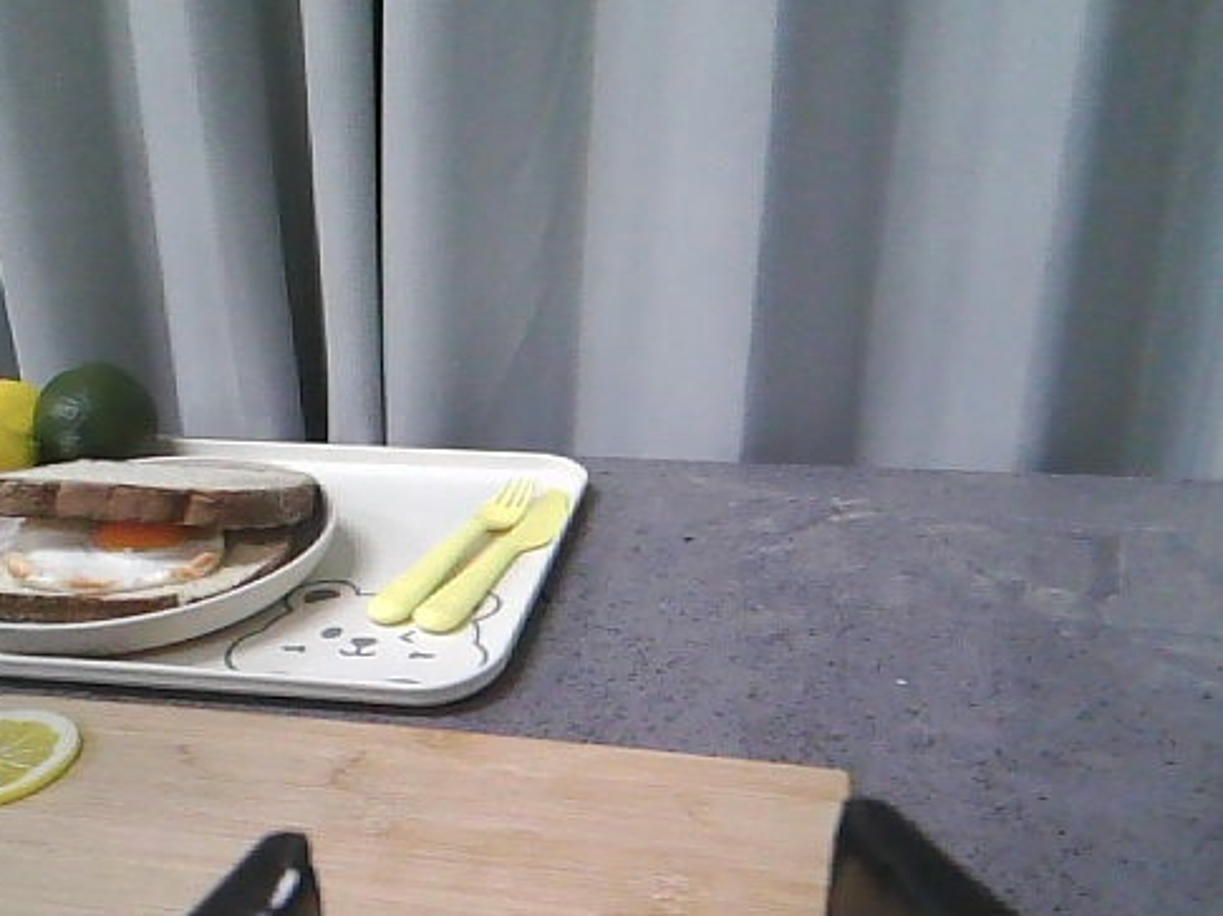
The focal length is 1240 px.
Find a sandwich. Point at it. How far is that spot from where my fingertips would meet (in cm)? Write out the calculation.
Where the fingertips would meet: pixel (591, 910), depth ≈ 11.7 cm
Sandwich: pixel (122, 536), depth ≈ 58.2 cm
Ahead = object depth - fingertip depth = 58.2 - 11.7 = 46.5 cm
Right of the fingertips ≈ -20.7 cm
Down from the fingertips ≈ -4.7 cm
Total distance = sqrt(ahead^2 + right^2 + down^2) = sqrt(46.5^2 + (-20.7)^2 + (-4.7)^2) = 51.1 cm
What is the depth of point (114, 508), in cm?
57.0
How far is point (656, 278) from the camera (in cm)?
74.2
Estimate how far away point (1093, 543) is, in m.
0.628
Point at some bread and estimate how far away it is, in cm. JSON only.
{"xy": [228, 495], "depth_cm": 56.7}
